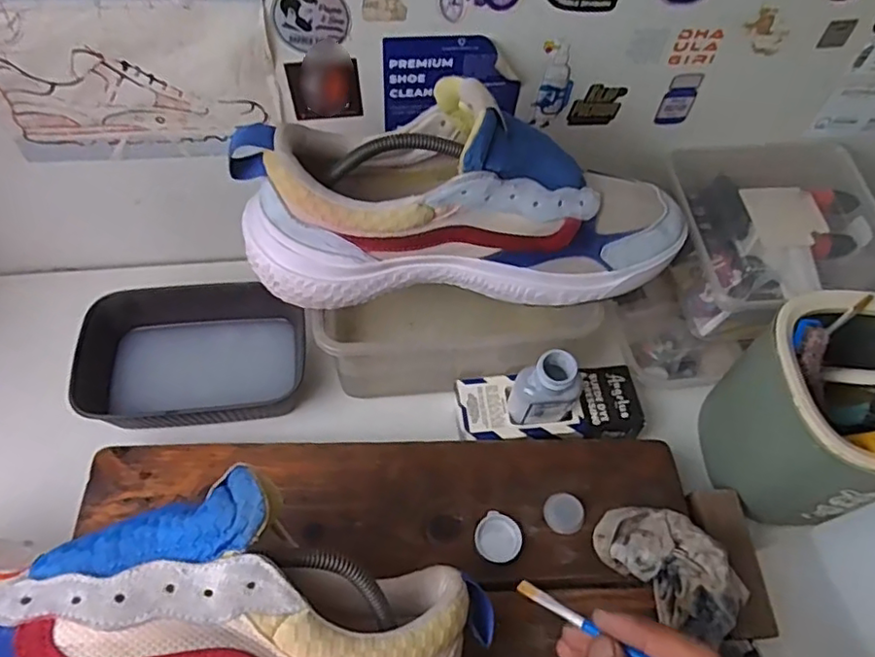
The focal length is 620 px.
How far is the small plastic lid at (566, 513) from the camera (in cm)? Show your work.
Edges: (563, 492), (563, 535)
True size parallel to the image plane ≈ 2.9 cm
Apparent size = 535 − 492 = 43 px
Depth = focal length × true size ÷ apparent size = 620 × 2.9 ÷ 43 = 41.8 cm
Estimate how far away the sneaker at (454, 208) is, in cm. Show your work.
Edges: (242, 228), (686, 222)
True size parallel to the image plane ≈ 28.5 cm
Apparent size = √((686 − 242)² + (228 − 222)²) = 444 px
Depth = focal length × true size ÷ apparent size = 620 × 28.5 ÷ 444 = 39.8 cm
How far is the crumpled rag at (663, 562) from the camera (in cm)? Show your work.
Edges: (608, 510), (728, 635)
True size parallel to the image plane ≈ 11.0 cm
Apparent size = √((728 − 608)² + (635 − 510)²) = 173 px
Depth = focal length × true size ÷ apparent size = 620 × 11.0 ÷ 173 = 39.4 cm
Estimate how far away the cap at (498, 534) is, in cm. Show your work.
Edges: (497, 510), (497, 564)
True size parallel to the image plane ≈ 3.5 cm
Apparent size = 564 − 510 = 54 px
Depth = focal length × true size ÷ apparent size = 620 × 3.5 ÷ 54 = 40.2 cm
